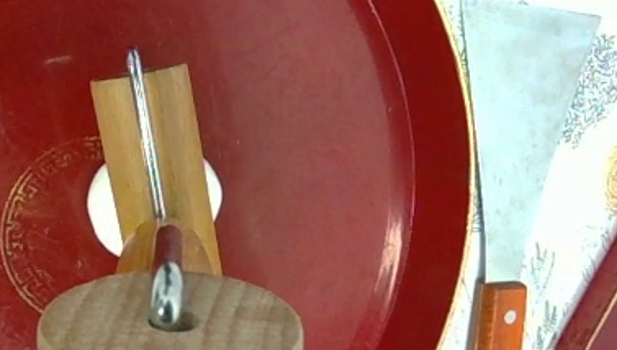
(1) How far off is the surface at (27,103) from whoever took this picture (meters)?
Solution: 0.23 m or so.
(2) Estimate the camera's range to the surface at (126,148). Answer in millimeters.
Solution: About 203 mm from the camera.
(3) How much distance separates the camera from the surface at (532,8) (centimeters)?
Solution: Depth: 35 cm.
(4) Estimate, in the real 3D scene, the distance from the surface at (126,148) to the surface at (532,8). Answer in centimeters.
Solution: approx 22 cm
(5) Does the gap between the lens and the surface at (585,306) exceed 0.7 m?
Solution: No.
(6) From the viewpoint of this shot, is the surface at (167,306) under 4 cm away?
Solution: No.
